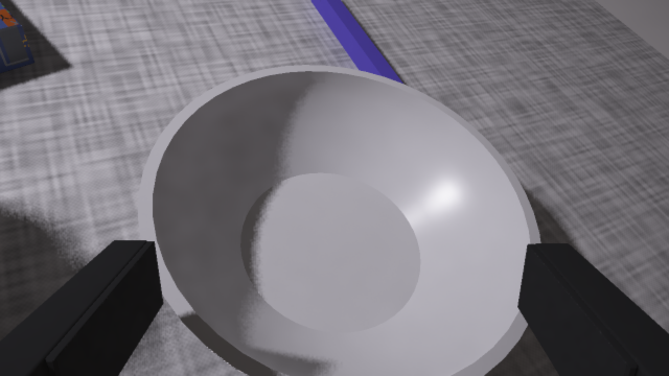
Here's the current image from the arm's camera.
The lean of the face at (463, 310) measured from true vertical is 44 deg.
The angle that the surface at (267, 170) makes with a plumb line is 53 deg.
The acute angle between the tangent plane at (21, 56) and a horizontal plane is 90 deg.
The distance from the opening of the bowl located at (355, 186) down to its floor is 0.034 metres.
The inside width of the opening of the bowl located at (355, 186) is 0.132 metres.
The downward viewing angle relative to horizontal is 50 deg.
